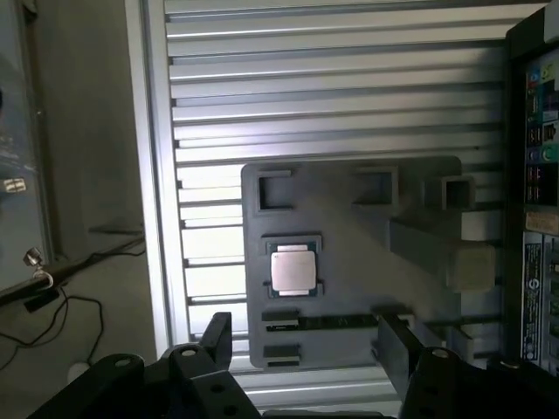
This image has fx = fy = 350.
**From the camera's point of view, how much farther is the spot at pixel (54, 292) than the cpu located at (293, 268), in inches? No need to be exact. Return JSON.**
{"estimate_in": 34}

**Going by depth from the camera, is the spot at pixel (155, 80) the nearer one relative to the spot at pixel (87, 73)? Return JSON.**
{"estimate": true}

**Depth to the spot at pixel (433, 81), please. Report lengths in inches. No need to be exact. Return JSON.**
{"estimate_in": 13}

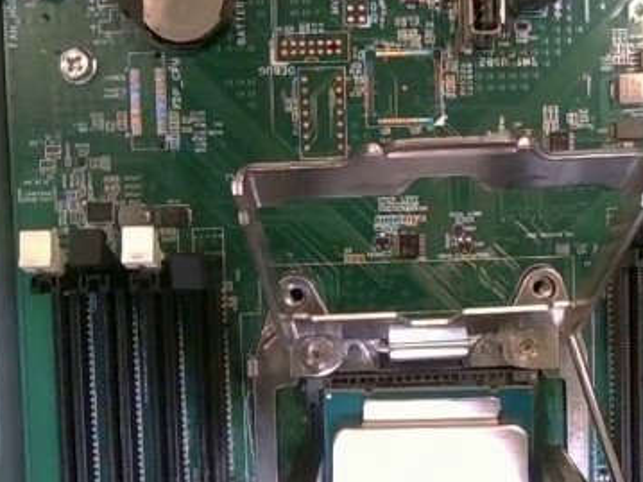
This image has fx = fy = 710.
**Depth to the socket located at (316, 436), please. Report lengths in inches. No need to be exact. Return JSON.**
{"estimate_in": 6}

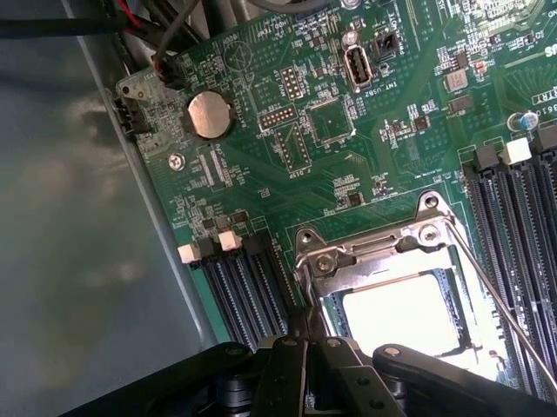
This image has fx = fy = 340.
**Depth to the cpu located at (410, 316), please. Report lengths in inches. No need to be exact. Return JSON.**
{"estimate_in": 6}

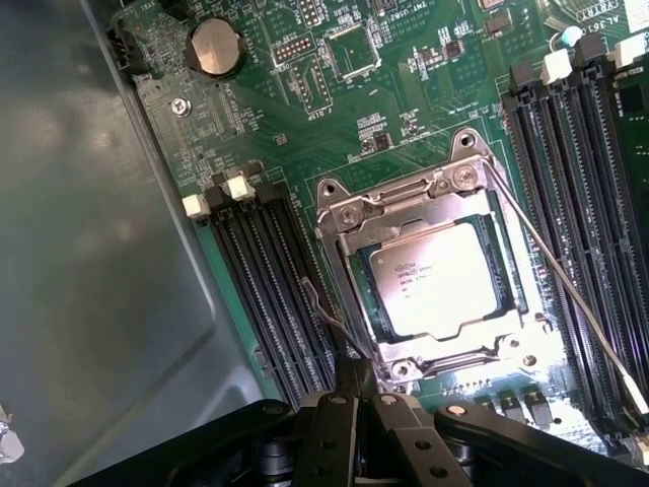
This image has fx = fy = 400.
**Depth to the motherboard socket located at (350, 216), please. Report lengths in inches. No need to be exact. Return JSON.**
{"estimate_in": 6}

